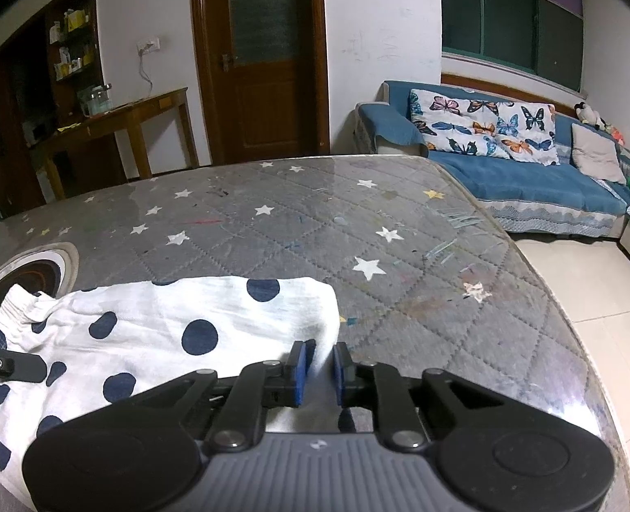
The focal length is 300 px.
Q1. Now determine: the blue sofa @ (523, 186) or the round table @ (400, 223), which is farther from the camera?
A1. The blue sofa.

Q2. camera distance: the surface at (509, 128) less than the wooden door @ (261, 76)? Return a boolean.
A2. True

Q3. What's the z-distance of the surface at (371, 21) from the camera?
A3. About 152.1 cm.

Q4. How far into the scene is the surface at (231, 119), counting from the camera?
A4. About 213.5 cm.

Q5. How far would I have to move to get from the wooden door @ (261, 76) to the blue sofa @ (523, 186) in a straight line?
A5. About 189.3 cm.

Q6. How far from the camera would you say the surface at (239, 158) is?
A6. About 234.4 cm.

